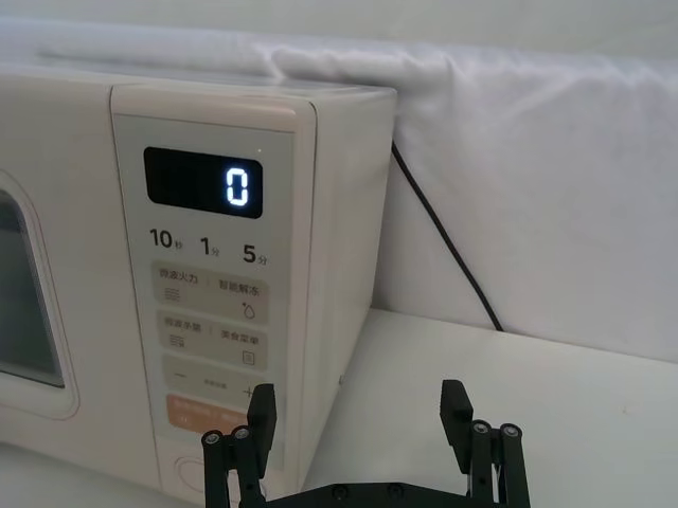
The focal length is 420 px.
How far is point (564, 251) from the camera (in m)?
0.435
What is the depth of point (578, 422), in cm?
36.6
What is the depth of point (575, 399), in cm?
39.4
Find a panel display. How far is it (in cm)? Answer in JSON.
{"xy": [217, 184], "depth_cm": 16.8}
